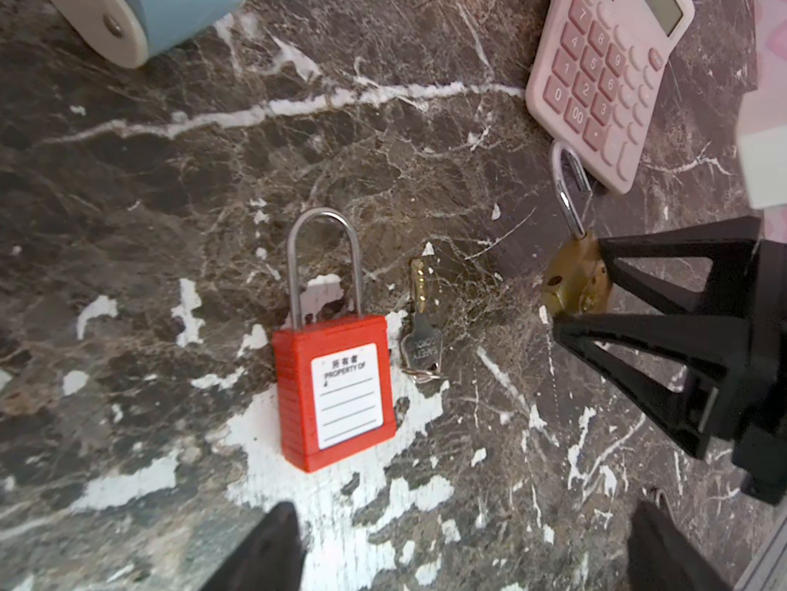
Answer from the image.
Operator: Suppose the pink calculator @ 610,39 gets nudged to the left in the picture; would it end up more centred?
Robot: yes
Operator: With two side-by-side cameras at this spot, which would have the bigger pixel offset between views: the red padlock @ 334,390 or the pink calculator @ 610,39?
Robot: the red padlock
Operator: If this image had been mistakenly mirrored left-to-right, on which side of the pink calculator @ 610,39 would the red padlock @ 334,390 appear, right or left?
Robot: right
